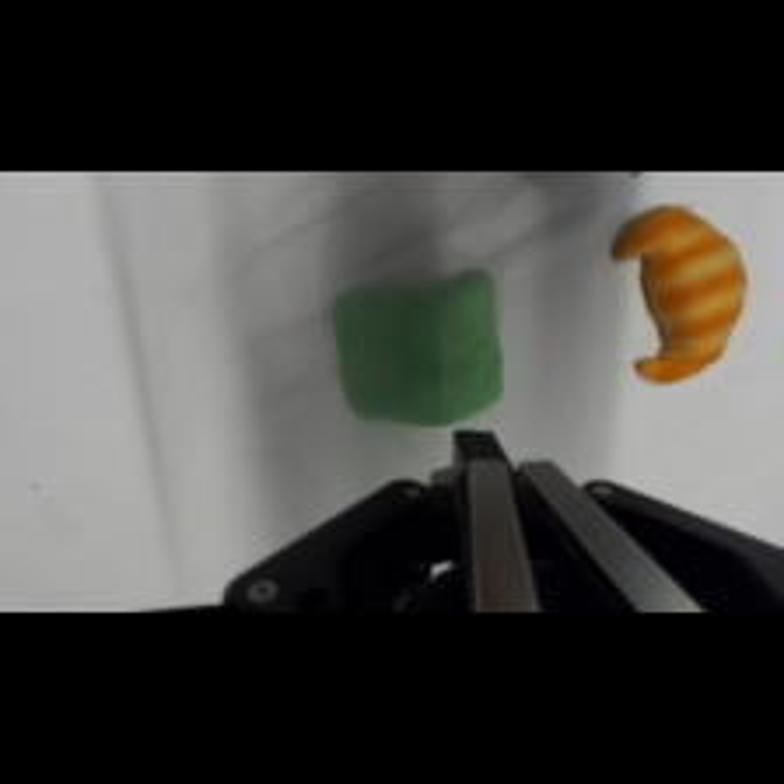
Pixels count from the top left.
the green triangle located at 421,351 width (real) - 10 cm
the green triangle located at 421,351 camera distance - 23 cm
